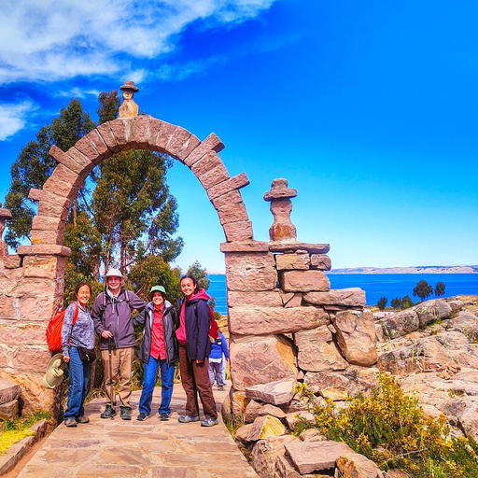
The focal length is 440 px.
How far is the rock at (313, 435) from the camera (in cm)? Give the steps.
Edges: (299, 436), (322, 433)
Actual span ~ 22.5 cm
Apparent span = sqrt((322 - 299)**2 + (436 - 433)**2) = 23 px
Depth = focal length * actual span / apparent span = 440 * 22.5 / 23 = 430.4 cm
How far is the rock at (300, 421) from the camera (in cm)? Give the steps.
Edges: (286, 423), (314, 417)
Actual span ~ 29.7 cm
Apparent span = sqrt((314 - 286)**2 + (423 - 417)**2) = 29 px
Depth = focal length * actual span / apparent span = 440 * 29.7 / 29 = 450.6 cm
